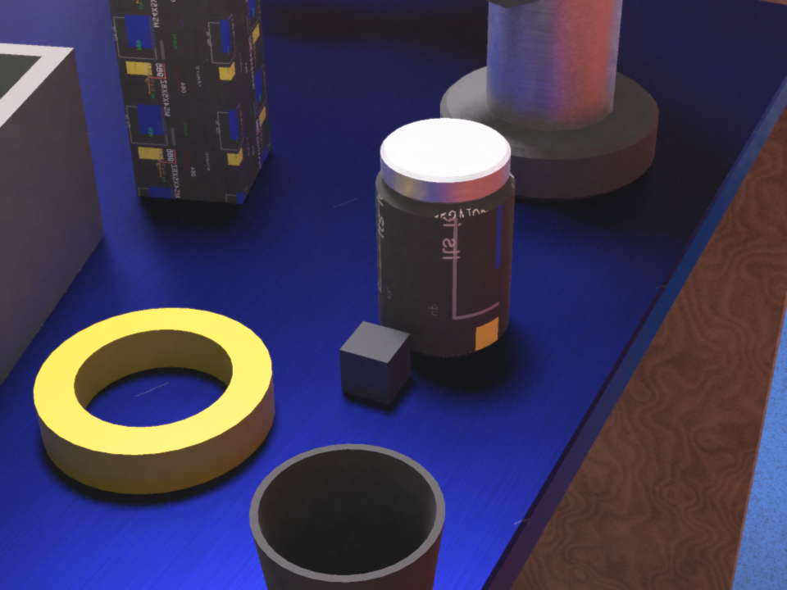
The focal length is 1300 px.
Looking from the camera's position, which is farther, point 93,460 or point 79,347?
point 79,347

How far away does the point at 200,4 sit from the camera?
0.733 m

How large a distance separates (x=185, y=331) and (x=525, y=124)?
27.0 centimetres

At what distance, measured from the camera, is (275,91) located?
3.070 feet

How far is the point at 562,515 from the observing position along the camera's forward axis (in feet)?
4.832

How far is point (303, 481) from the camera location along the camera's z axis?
0.481 metres

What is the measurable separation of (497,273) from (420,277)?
0.131 ft

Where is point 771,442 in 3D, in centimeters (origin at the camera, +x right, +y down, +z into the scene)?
(56.6, 22.1, 195.1)

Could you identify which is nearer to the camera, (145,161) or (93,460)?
(93,460)

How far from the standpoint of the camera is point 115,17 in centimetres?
74.7

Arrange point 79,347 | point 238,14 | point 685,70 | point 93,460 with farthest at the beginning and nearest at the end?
point 685,70
point 238,14
point 79,347
point 93,460

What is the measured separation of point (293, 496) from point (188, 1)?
358 millimetres

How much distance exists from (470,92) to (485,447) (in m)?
0.311

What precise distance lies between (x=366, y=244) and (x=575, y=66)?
0.166 m

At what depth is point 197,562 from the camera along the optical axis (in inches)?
21.97

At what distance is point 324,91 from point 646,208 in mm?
265

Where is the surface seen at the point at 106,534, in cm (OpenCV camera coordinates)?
(-12.6, 10.6, 57.3)

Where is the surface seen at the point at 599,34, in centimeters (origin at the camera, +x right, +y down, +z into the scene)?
(12.3, -15.6, 77.7)

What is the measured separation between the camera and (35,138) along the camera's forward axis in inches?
26.53

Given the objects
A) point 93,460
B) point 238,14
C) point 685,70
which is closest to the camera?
point 93,460

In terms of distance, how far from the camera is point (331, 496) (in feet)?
1.605

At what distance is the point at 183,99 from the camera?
77.0 centimetres
